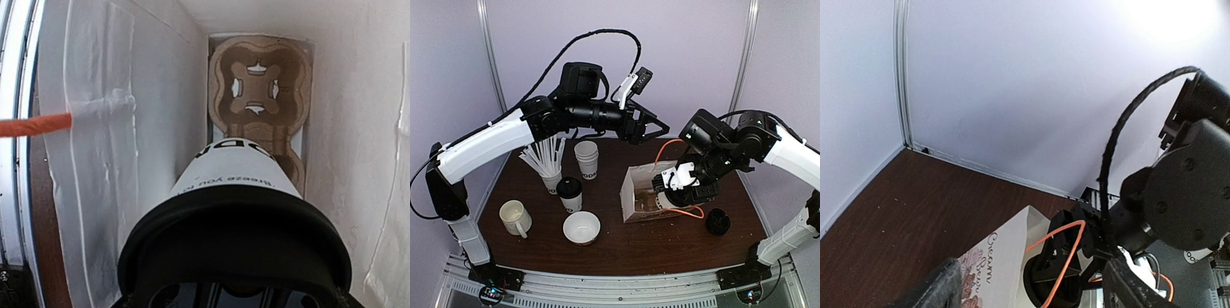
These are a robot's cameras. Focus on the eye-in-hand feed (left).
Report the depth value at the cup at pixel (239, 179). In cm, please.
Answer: 9.8 centimeters.
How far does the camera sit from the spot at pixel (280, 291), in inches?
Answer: 3.0 inches.
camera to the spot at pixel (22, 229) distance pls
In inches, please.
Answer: 10.8 inches.
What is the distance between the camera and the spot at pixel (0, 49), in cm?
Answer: 22.9 centimeters.
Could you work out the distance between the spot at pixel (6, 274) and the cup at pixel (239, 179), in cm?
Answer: 34.9 centimeters.
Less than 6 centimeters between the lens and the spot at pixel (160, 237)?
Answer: Nope.
